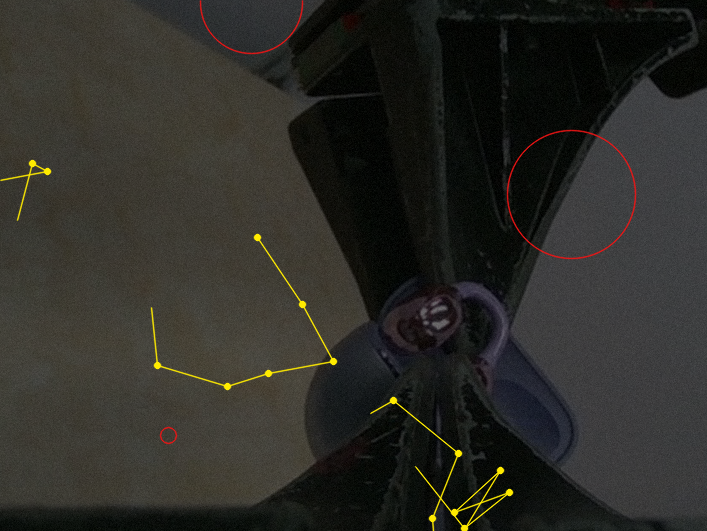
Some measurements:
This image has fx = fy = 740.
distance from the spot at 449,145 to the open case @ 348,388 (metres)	0.06
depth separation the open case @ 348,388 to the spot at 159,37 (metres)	0.52
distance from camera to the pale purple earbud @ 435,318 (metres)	0.16
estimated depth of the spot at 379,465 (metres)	0.09
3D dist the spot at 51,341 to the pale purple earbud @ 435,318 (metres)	0.32
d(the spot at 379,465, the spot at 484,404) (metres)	0.03
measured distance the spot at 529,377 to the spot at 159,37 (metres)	0.60
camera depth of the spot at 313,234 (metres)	0.73
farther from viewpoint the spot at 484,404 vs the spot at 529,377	spot at 529,377
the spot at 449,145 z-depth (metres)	0.17
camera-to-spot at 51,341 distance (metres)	0.43
